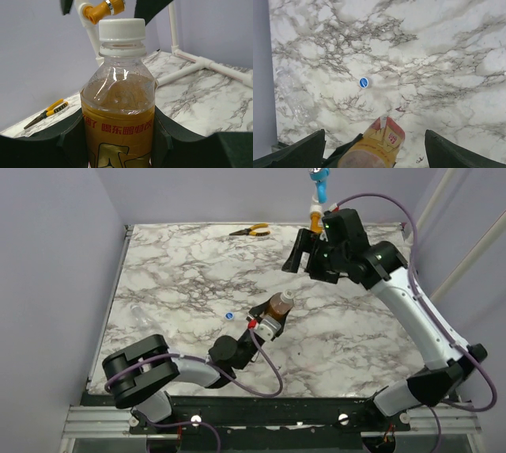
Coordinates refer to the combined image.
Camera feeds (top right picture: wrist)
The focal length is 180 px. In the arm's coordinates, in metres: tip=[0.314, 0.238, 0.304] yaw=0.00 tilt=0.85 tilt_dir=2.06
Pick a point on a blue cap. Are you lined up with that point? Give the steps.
Blue cap: at (364, 82)
Going straight down, the gripper lands at: (441, 103)
Error right in the image ≈ -0.194 m
Error up in the image ≈ 0.051 m
Image right, in the arm's axes = (cos(yaw), sin(yaw)) = (cos(0.00), sin(0.00)) = (1.000, 0.000)
Image up, in the arm's axes = (-sin(yaw), cos(yaw)) = (0.000, 1.000)
Move = error right × image right + error up × image up = -0.194 × (1.000, 0.000) + 0.051 × (0.000, 1.000) = (-0.194, 0.051) m
Target = tip + move = (0.314, 0.238) + (-0.194, 0.051) = (0.120, 0.289) m
Distance to move = √((-0.194)² + 0.051²) = 0.201 m
Lined up (within 0.02 m)? 0.201 ≥ 0.02, so no
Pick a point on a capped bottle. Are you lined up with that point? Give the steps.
Capped bottle: at (375, 156)
Going straight down, the gripper lands at: (441, 103)
Error right in the image ≈ -0.025 m
Error up in the image ≈ -0.039 m
Image right, in the arm's axes = (cos(yaw), sin(yaw)) = (cos(0.00), sin(0.00)) = (1.000, 0.000)
Image up, in the arm's axes = (-sin(yaw), cos(yaw)) = (0.000, 1.000)
Move = error right × image right + error up × image up = -0.025 × (1.000, 0.000) + (-0.039) × (0.000, 1.000) = (-0.025, -0.039) m
Target = tip + move = (0.314, 0.238) + (-0.025, -0.039) = (0.289, 0.199) m
Distance to move = √((-0.025)² + (-0.039)²) = 0.046 m
Lined up (within 0.02 m)? 0.046 ≥ 0.02, so no
